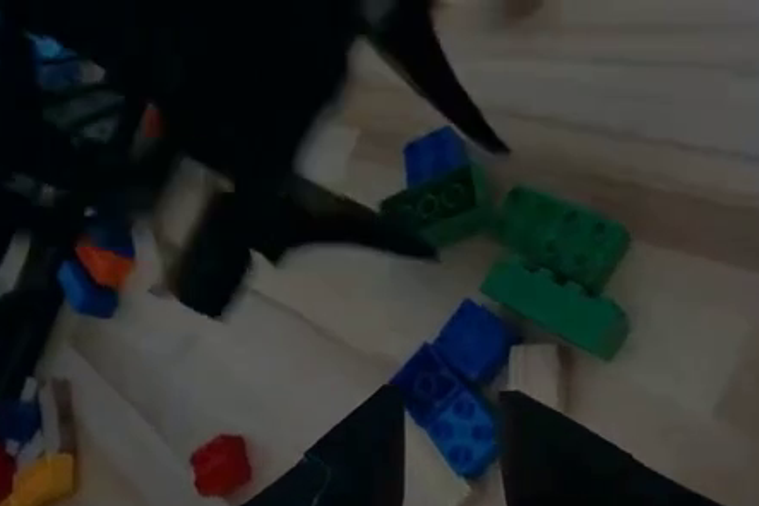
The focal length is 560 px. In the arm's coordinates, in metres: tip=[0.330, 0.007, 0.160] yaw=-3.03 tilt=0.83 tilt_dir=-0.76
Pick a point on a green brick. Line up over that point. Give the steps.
Green brick: at (583, 318)
Where the gripper would land: (654, 430)
Error right in the image ~ -0.018 m
Error up in the image ~ 0.047 m
Image right, in the arm's axes = (cos(yaw), sin(yaw)) = (cos(-3.03), sin(-3.03)) = (-0.994, -0.111)
Image up, in the arm's axes = (-sin(yaw), cos(yaw)) = (0.111, -0.994)
Move = error right * image right + error up * image up = -0.018 * (-0.994, -0.111) + 0.047 * (0.111, -0.994) = (0.023, -0.045) m
Target = tip + move = (0.330, 0.007) + (0.023, -0.045) = (0.353, -0.038) m
Length of the move = sqrt(0.023**2 + (-0.045)**2) = 0.051 m
Lined up before moving (within 0.02 m)? 0.051 >= 0.02, so no
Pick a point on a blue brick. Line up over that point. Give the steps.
Blue brick: at (477, 337)
Where the gripper would land: (654, 430)
Error right in the image ~ -0.075 m
Error up in the image ~ 0.047 m
Image right, in the arm's axes = (cos(yaw), sin(yaw)) = (cos(-3.03), sin(-3.03)) = (-0.994, -0.111)
Image up, in the arm's axes = (-sin(yaw), cos(yaw)) = (0.111, -0.994)
Move = error right * image right + error up * image up = -0.075 * (-0.994, -0.111) + 0.047 * (0.111, -0.994) = (0.080, -0.038) m
Target = tip + move = (0.330, 0.007) + (0.080, -0.038) = (0.410, -0.031) m
Length of the move = sqrt(0.080**2 + (-0.038)**2) = 0.089 m
Lined up before moving (within 0.02 m)? 0.089 >= 0.02, so no
